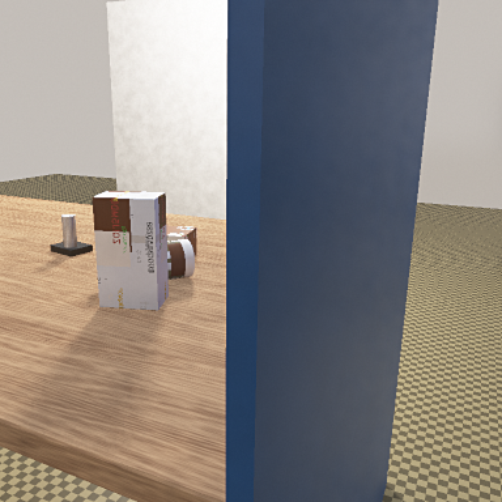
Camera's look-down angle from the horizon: 16 deg
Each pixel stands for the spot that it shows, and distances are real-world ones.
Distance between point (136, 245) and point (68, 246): 12.8 inches
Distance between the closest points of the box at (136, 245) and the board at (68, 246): 8.6 inches
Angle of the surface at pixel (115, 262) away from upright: 0 deg
